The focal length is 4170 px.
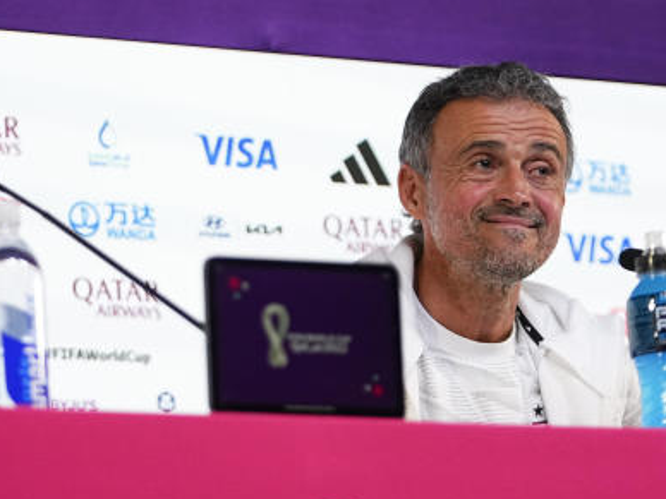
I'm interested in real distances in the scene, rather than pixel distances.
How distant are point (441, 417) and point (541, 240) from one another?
405 millimetres

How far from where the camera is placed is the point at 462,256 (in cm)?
610

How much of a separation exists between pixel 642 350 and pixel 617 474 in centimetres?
123

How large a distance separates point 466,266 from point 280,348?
2.63 meters

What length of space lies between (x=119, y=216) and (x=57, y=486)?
4859mm

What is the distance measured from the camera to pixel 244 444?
10.9ft

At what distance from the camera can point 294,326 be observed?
11.6 ft

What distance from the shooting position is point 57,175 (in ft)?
26.1

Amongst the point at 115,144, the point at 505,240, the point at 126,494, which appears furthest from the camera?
the point at 115,144

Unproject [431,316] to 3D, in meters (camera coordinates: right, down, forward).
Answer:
(0.15, 0.10, 6.19)

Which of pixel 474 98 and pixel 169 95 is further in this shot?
pixel 169 95

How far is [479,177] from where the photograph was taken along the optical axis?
20.3ft

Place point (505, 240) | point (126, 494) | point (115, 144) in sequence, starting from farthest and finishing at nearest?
point (115, 144)
point (505, 240)
point (126, 494)

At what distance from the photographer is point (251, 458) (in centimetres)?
332

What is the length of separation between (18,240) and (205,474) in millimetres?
840

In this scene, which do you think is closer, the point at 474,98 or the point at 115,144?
the point at 474,98

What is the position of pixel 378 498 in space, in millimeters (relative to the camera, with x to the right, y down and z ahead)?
(37, 201, 3369)

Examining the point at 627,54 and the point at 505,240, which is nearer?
the point at 505,240

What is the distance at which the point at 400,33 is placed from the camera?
8554mm

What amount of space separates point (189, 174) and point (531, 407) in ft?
7.68

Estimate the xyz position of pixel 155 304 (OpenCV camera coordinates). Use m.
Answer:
(-0.34, 0.11, 8.07)

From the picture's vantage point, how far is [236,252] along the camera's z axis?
26.9 ft

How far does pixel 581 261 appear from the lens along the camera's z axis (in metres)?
8.64
